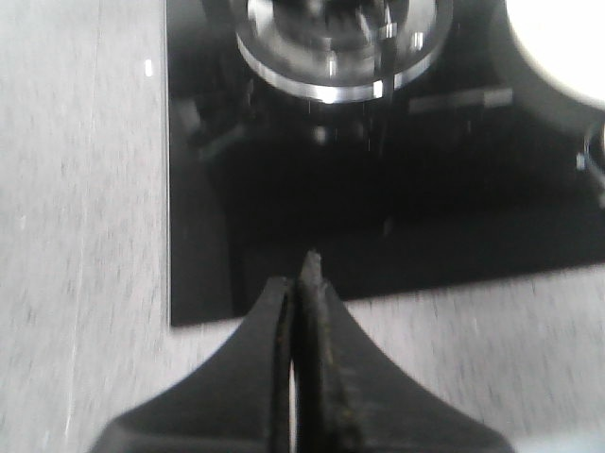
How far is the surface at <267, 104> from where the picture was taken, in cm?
Roughly 36.4 cm from the viewpoint.

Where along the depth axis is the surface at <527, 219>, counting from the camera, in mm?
The surface at <527, 219> sits about 307 mm away.

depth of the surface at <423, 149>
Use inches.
Somewhere near 13.2 in.

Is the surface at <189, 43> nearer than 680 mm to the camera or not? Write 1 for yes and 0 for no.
1

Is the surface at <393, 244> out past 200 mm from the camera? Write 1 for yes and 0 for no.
1

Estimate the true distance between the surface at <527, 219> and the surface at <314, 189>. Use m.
approx 0.142 m

